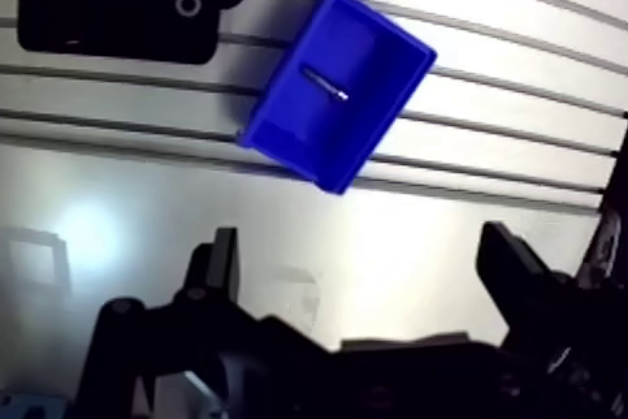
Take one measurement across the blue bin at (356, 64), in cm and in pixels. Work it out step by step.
Physical size ≈ 10.5 cm
Opposite edges: (282, 61), (387, 128)
Size in pixels = √((387 − 282)² + (128 − 61)²) = 125 px
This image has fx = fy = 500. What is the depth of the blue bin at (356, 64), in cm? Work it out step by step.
Depth = focal length × physical size ÷ size in pixels = 500 × 10.5 ÷ 125 = 42.0 cm
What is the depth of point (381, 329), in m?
0.586
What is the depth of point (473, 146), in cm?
49.5
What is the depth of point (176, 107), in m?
0.482
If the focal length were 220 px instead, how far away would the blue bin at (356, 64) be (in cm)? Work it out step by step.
Depth = focal length × physical size ÷ size in pixels = 220 × 10.5 ÷ 125 = 18.5 cm
